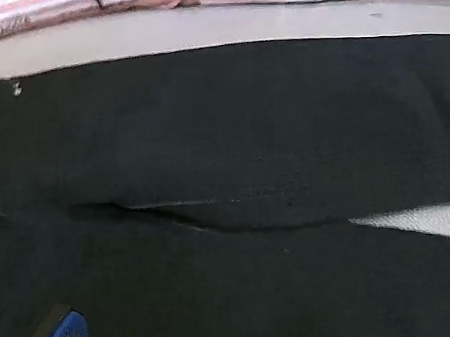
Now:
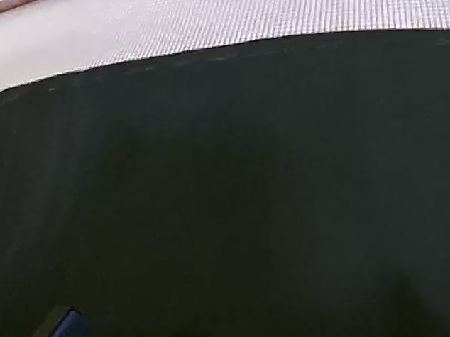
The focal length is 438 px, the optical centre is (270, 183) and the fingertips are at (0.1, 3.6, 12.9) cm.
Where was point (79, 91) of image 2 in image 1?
[109, 73]
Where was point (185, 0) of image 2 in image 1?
[180, 25]
